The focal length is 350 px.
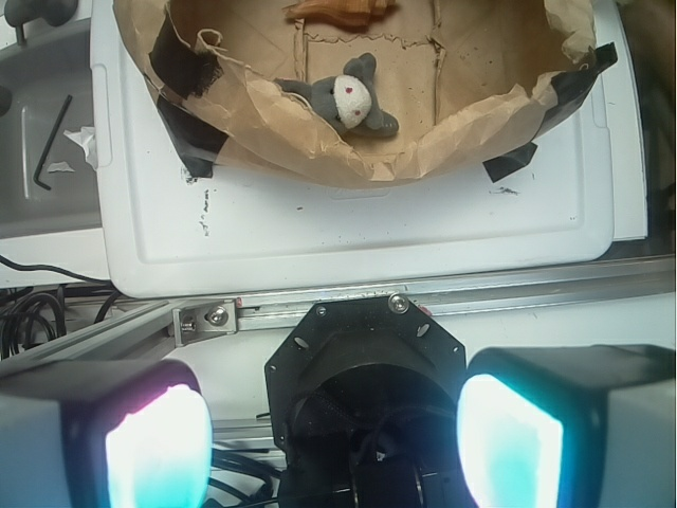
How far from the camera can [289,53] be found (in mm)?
258

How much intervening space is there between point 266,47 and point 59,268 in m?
0.246

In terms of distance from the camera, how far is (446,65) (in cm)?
25.4

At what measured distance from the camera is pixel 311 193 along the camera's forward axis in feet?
0.867

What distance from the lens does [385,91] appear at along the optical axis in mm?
258

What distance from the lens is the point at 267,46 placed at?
0.842ft

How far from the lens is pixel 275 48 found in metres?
0.257

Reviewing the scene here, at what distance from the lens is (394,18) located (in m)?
0.259

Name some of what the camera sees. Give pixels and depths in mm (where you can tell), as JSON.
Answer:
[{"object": "shell", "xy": [330, 12]}, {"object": "mouse", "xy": [349, 101], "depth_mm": 227}, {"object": "metal rail", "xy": [213, 315]}]

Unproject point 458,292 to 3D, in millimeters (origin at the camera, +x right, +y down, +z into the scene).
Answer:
(104, 26, 265)

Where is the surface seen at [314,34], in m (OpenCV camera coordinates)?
(-0.005, -0.172, 0.260)

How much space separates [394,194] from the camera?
262 mm
